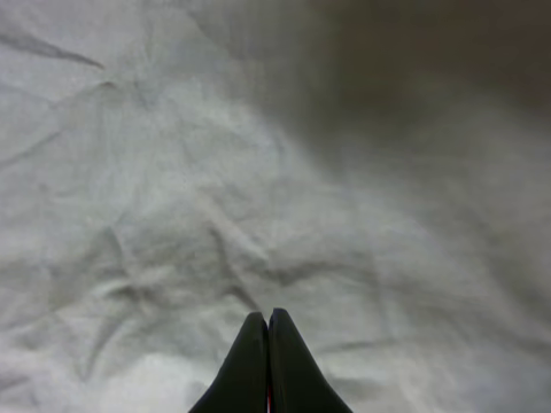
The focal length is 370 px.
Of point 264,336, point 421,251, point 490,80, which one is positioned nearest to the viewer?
point 264,336

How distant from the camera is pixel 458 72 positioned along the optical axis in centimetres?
13.0

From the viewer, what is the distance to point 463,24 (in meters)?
0.13

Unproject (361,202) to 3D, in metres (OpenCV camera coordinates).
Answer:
(0.034, -0.002, 0.150)

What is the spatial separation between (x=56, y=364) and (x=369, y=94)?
183 mm

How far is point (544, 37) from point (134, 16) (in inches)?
5.73

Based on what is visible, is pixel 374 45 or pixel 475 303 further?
pixel 475 303

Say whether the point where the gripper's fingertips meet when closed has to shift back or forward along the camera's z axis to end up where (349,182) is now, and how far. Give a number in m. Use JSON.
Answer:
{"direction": "forward", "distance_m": 0.053}

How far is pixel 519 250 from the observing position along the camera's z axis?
14.4cm

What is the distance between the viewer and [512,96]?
0.423ft

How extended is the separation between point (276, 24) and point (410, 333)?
0.14 meters

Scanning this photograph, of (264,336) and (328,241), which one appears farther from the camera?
(328,241)

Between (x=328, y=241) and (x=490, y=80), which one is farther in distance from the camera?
(x=328, y=241)

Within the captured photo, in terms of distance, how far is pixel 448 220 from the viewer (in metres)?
0.15

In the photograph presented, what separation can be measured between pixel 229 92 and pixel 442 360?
5.73 inches

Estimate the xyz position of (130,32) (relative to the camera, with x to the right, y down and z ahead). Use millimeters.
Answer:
(-58, -69, 145)

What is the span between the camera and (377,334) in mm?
165

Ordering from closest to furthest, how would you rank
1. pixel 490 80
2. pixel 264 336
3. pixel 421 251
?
pixel 264 336 < pixel 490 80 < pixel 421 251

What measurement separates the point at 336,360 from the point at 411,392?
3.9 centimetres

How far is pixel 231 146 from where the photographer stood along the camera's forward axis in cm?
15.1

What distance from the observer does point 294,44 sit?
0.14 m

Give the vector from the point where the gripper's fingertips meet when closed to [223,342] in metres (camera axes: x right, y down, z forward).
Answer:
(-0.020, 0.025, 0.067)

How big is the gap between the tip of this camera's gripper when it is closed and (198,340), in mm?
79

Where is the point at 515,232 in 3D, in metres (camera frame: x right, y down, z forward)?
(0.091, 0.010, 0.142)

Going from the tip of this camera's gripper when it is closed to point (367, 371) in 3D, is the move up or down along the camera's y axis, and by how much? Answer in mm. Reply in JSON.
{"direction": "down", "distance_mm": 40}

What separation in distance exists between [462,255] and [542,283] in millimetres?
32

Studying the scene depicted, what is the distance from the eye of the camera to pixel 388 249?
15.4 cm
